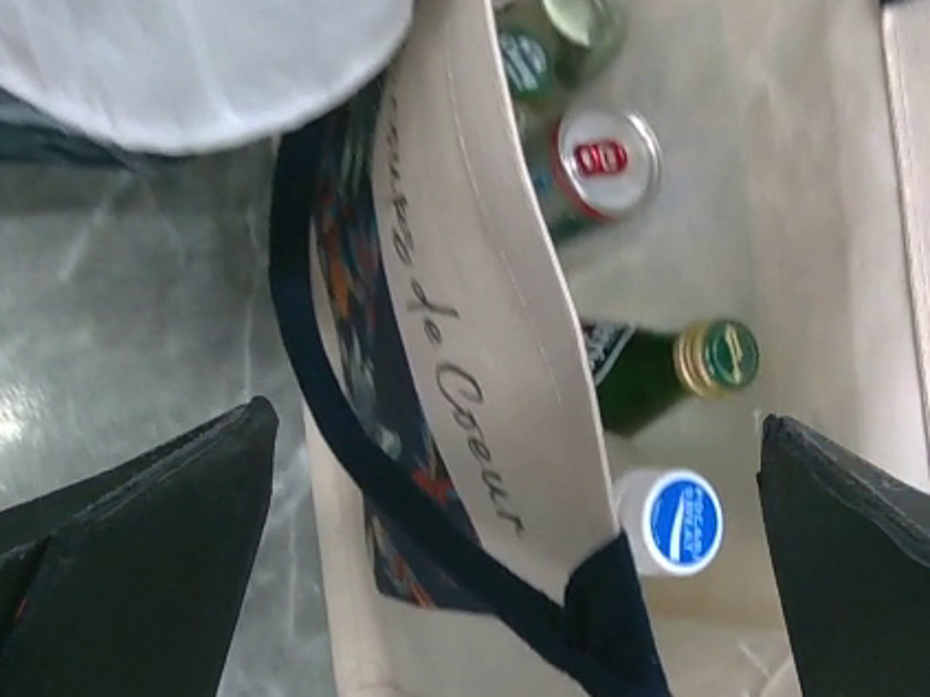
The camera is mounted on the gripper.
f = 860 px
- Moving the canvas bag at 794,62 away from the photo's centre by pushing: which side is the pusher on, left or right?
A) left
B) right
- A) left
- Does the canvas bag at 794,62 appear somewhere other than left of the photo's centre?
A) no
B) yes
- B) yes
- Drag the green-capped bottle at 647,370 horizontally toward the nearest side edge of the frame. Which of its sides is at the back, left or right?
A) left
B) right
- A) left
